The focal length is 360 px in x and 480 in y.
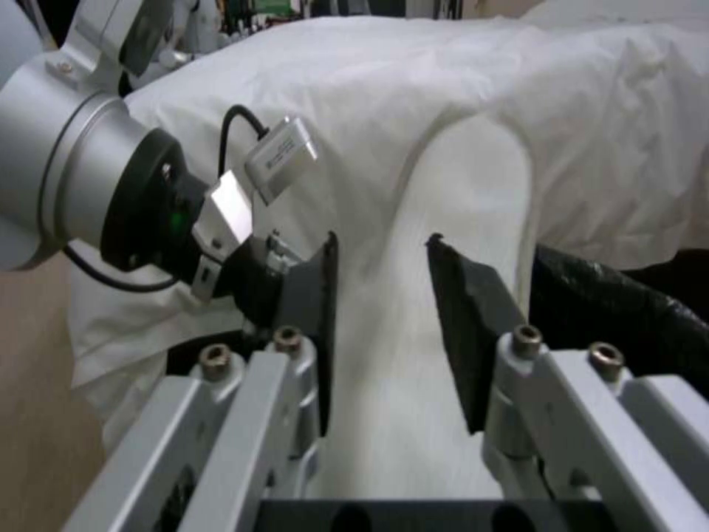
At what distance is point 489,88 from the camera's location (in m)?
0.451

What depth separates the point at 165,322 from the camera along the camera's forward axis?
46.2 centimetres

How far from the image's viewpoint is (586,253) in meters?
0.523

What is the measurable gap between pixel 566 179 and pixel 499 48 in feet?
0.546

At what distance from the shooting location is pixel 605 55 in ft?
1.565

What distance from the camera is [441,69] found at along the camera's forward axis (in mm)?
467

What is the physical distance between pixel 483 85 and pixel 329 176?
0.213 meters

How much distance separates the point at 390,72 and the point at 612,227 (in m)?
0.358

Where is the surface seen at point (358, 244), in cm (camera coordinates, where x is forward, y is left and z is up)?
(46.5, -0.3, 2.2)

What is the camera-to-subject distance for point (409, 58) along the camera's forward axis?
489mm

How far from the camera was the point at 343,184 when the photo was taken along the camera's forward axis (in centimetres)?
44.2

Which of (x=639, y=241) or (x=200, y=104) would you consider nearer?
(x=200, y=104)

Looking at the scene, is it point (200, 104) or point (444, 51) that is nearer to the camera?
point (200, 104)

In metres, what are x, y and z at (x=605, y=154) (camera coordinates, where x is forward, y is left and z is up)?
(0.478, -0.332, 0.113)

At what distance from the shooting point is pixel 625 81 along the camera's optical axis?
18.66 inches

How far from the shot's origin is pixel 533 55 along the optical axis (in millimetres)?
476

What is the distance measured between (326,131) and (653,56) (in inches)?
17.41

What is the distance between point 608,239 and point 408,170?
0.315m

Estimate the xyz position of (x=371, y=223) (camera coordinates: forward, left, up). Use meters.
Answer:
(0.458, -0.019, 0.042)

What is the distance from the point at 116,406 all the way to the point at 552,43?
0.680 m
